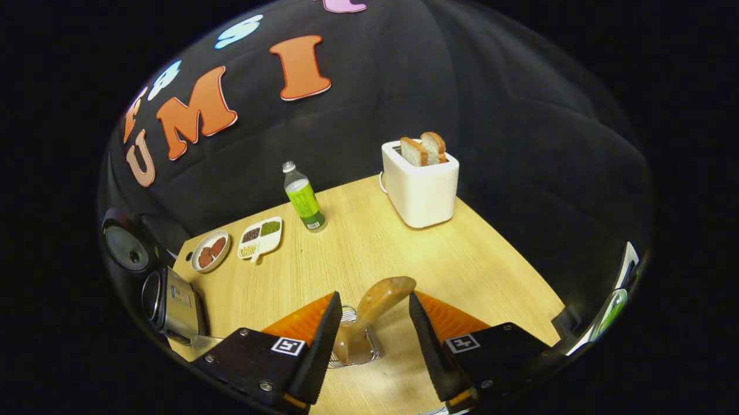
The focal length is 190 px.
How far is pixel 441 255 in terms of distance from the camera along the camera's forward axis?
339mm

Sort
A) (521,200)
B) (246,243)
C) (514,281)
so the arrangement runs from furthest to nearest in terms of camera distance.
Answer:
(521,200), (246,243), (514,281)

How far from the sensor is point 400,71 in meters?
0.484

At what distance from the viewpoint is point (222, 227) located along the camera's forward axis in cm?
61.5

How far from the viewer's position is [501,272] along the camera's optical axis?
0.864 ft

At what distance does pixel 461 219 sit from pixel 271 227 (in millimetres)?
523

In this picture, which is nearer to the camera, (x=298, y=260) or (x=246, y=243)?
(x=298, y=260)

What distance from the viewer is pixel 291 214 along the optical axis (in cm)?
57.8

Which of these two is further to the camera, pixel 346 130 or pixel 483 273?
pixel 346 130

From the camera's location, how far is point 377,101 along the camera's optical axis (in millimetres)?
544

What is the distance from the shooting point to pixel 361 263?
1.202 feet

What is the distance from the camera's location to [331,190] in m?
0.651

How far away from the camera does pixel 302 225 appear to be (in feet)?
1.694

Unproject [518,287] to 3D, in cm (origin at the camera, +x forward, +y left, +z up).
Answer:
(22.4, -26.4, -15.8)

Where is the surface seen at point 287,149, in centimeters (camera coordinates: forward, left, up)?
(56.1, 27.4, 22.2)

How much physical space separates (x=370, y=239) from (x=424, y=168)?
21.3 cm

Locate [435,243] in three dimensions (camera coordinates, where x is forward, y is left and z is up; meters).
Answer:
(0.368, -0.137, -0.084)

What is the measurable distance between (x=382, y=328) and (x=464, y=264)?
197mm

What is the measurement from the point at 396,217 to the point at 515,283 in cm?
32.8

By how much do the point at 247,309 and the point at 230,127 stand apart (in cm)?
61.6

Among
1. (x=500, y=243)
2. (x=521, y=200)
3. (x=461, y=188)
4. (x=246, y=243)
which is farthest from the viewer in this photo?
(x=461, y=188)

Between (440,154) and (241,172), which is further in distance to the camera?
(241,172)

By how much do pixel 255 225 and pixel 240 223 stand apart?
0.139 m
